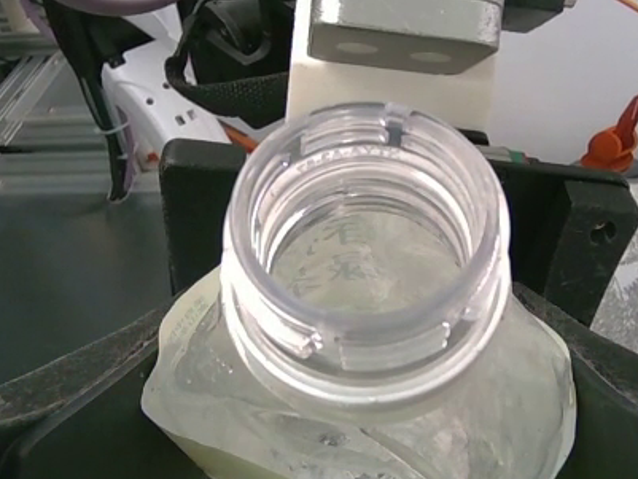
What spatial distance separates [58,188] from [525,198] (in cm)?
78.8

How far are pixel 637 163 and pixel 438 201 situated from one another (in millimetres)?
805

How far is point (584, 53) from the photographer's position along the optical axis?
26.95 inches

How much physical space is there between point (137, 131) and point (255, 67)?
0.862ft

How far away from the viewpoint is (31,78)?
1.069 m

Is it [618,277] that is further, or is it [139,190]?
[139,190]

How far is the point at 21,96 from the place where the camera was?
1033mm

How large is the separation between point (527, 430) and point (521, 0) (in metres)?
0.097

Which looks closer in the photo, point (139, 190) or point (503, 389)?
point (503, 389)

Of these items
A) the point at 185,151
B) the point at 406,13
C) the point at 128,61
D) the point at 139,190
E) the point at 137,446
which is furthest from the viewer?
the point at 139,190

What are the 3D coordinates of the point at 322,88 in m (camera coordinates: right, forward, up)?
(0.001, 0.172, 0.042)

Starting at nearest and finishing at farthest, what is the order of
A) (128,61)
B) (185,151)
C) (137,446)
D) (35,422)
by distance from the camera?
(35,422) → (137,446) → (185,151) → (128,61)

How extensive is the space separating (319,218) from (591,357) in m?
0.048

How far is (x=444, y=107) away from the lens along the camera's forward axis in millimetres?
173

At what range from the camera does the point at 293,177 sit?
0.100 m

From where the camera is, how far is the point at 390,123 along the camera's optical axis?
0.102 metres

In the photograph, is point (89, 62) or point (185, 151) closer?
point (185, 151)

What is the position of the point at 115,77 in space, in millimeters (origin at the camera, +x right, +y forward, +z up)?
(-152, 477, 122)

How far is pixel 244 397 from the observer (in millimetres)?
88

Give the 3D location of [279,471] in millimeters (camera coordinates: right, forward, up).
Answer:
(-5, 84, -30)

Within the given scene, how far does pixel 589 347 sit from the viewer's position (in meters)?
0.098

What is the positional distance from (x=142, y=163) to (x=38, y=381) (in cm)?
78.1

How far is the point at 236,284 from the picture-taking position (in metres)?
0.087
